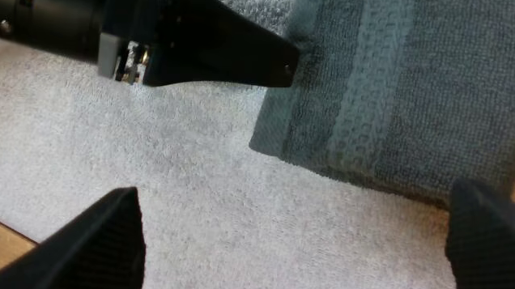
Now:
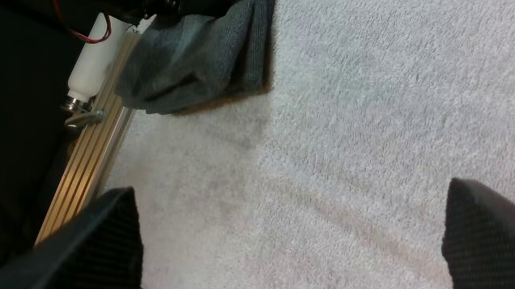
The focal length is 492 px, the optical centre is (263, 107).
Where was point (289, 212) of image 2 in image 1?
[100, 84]
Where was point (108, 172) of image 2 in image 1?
out of view
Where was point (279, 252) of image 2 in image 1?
[93, 128]
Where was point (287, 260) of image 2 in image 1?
[101, 134]
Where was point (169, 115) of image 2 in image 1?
out of view
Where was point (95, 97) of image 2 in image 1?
out of view
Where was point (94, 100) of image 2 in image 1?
out of view
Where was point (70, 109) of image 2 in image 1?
out of view
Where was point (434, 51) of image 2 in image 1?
out of view
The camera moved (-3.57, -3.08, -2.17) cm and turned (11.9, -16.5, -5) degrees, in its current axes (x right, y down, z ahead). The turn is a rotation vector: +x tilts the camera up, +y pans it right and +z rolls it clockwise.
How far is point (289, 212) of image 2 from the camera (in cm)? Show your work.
Match in image 1: (100, 84)
Lens distortion: small
Without the rotation = (100, 84) rotated by (-11.9, 16.5, 5) degrees = (245, 178)
Shift in x = 245 - 289 = -44 px
Pixels from centre = 245 - 263 = -18 px
Depth = (focal length · move right - pixels from centre · move ahead) / shift = (492 · (-3.57) - (-18) · (-2.17)) / (-44) = (-1756.44 - 39.06) / (-44) = -1795.5 / (-44) = 40.8 cm
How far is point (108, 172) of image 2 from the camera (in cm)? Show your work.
Match in image 1: out of view, so can't triangulate
Depth ≈ 60.4 cm
